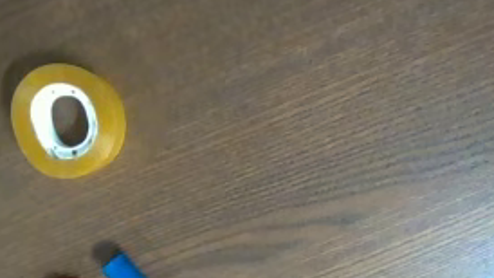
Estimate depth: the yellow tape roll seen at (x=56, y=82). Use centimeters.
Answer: 29.0 cm
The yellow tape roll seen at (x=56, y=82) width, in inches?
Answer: 2.1 in
